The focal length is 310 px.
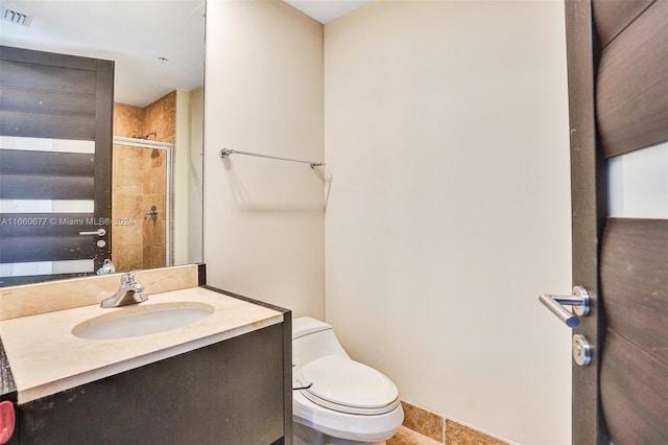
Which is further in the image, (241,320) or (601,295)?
(241,320)

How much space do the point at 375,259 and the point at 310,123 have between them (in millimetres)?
929

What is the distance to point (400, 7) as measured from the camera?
1.68 metres

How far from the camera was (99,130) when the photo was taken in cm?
118

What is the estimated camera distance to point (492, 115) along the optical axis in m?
1.39

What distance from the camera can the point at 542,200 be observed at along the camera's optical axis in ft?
4.18

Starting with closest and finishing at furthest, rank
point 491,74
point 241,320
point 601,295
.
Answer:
1. point 601,295
2. point 241,320
3. point 491,74

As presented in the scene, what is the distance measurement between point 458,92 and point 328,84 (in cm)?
87

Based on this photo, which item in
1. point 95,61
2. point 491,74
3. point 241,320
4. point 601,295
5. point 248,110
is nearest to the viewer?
point 601,295

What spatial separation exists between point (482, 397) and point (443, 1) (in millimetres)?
1895

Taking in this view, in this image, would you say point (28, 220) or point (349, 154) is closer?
point (28, 220)

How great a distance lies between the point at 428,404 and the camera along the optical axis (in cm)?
159

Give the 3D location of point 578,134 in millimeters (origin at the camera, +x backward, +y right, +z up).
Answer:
(-628, 494, 178)

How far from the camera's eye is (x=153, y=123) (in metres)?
1.31

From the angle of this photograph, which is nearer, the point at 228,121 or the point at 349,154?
the point at 228,121

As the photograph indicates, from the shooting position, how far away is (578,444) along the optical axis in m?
0.63

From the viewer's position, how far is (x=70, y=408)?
0.63 meters

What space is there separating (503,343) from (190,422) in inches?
49.3

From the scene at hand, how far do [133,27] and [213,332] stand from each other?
1.26m

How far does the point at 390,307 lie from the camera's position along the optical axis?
1731 mm

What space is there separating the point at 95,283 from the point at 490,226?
63.3 inches

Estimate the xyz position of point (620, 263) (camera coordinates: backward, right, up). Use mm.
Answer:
(-495, 456, -66)

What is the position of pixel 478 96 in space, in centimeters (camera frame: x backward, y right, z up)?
(-142, 66, 58)
